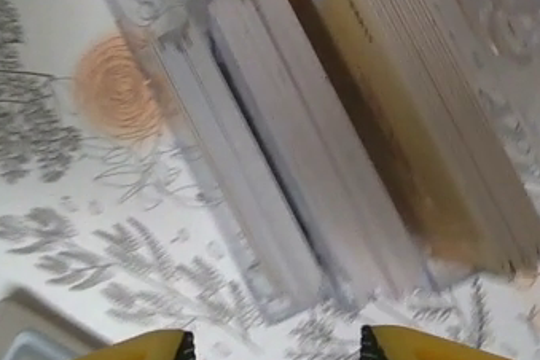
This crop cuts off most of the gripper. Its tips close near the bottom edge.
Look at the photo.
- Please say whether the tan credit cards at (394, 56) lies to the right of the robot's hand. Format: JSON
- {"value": true}
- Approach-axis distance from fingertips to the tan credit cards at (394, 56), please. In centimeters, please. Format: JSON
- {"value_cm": 5.5}
